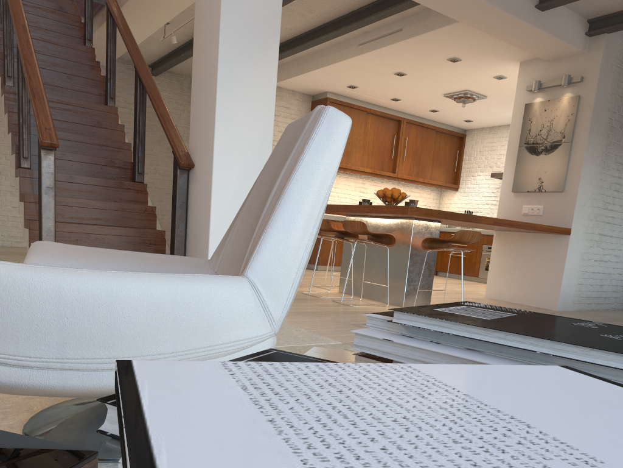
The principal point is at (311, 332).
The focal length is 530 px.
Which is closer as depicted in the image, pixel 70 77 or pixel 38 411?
pixel 38 411

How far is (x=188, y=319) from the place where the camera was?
1242mm

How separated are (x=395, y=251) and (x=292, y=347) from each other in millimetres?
2524

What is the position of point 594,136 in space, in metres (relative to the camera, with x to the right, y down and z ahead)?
(3.06, -2.11, 5.72)

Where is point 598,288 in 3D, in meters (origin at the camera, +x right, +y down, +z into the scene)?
(3.47, -0.54, 6.42)

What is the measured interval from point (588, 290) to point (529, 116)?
2152mm

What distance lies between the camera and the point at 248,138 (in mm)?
3675

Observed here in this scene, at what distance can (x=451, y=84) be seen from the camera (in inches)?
292

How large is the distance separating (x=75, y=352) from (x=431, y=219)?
4.35m

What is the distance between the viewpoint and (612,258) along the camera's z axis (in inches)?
255

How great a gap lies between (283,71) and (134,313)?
7.85 m

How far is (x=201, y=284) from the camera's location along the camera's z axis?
1264mm

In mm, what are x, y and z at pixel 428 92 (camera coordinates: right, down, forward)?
(1747, -3584, 7911)

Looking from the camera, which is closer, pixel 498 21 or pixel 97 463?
pixel 97 463

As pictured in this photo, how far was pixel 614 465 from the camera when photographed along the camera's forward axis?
196 mm

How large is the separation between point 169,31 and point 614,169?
5.81m

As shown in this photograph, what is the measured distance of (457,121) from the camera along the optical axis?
31.6 feet

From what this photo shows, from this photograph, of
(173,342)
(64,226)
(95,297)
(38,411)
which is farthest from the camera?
(64,226)

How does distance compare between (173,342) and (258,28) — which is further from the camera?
(258,28)

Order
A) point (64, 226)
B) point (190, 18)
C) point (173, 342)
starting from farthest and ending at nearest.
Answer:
point (190, 18)
point (64, 226)
point (173, 342)

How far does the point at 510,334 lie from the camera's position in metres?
0.44

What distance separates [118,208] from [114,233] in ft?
1.09

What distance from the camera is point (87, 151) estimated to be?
15.7ft
